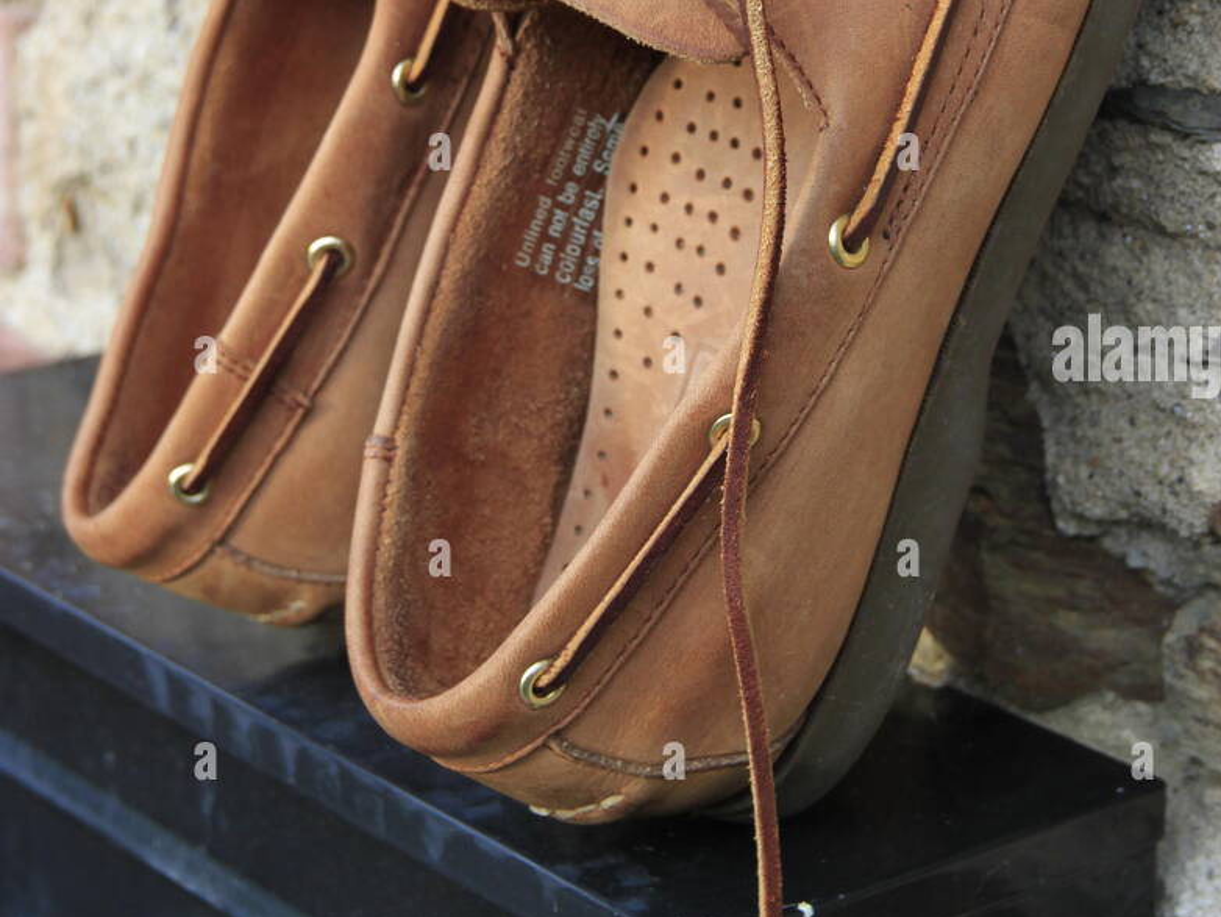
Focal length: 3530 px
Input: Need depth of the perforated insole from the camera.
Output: Approx. 62.7 cm.
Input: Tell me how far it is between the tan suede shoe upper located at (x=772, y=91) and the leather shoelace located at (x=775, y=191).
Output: Approx. 1.6 cm.
